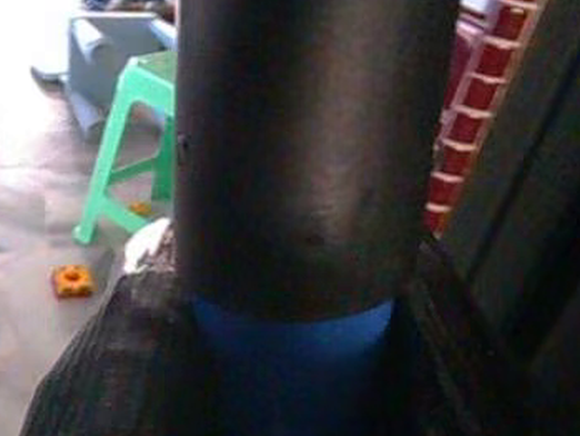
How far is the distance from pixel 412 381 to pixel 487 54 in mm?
393

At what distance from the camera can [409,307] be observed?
6.9 cm

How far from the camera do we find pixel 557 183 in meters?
0.43

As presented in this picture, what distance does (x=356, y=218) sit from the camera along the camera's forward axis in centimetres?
6.2

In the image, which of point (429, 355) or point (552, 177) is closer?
point (429, 355)

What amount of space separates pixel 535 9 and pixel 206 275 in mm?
390

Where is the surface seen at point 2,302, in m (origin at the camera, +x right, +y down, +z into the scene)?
(-0.518, 0.152, 1.169)

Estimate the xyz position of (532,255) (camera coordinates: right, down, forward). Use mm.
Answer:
(155, 24, 460)

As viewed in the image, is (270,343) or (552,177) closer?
(270,343)

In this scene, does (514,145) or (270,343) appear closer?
(270,343)

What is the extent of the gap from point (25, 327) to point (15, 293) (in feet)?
0.29

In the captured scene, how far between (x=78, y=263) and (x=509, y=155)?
41.25 inches

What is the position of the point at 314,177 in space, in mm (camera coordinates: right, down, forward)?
(2, -4, 60)

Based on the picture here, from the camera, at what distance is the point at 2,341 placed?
1.09 m

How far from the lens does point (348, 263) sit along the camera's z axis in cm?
6.4

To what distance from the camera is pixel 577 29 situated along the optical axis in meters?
0.39

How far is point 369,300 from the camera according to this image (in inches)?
2.65

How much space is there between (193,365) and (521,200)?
412 millimetres

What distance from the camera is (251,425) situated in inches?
2.79

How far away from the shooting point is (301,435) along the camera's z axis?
0.07 meters
